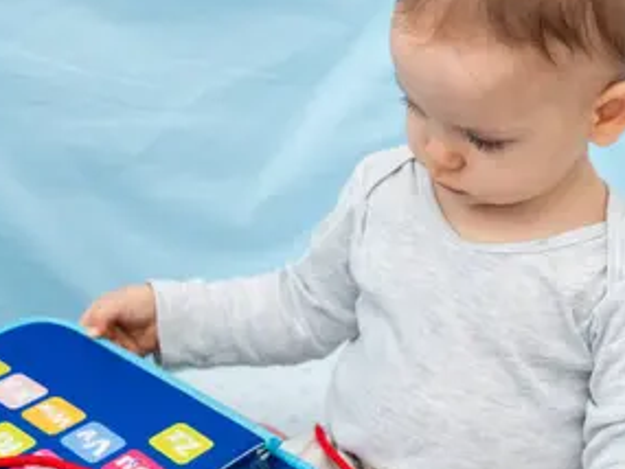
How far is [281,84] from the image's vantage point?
110 centimetres

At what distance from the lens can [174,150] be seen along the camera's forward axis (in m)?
1.06

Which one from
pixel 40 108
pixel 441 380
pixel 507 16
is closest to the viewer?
pixel 507 16

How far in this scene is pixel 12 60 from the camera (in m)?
0.97

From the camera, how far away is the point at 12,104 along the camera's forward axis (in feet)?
3.21

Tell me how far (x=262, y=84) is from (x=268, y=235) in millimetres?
118

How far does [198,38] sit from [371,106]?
151 mm

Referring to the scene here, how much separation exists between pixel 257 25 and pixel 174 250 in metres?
0.18

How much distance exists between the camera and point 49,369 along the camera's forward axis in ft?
2.82

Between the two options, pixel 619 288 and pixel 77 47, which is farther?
pixel 77 47

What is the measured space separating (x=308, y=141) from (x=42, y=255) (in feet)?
0.73

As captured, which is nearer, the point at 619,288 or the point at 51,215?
the point at 619,288

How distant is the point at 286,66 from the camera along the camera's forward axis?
3.59 feet

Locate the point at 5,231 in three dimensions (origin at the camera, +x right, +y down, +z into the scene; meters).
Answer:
(-0.21, 0.00, 1.00)

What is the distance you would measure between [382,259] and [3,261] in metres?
0.32

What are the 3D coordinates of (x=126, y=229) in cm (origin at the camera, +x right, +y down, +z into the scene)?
(-14, 0, 106)

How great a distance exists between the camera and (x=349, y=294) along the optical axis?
89 cm

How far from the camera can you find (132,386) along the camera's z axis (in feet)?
2.79

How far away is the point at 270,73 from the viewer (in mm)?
1087

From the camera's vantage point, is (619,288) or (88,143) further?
(88,143)

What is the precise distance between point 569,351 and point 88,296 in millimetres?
405

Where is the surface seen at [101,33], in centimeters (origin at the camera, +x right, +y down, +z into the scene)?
(-15, -14, 101)

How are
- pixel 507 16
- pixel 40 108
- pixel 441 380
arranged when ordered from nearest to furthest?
1. pixel 507 16
2. pixel 441 380
3. pixel 40 108
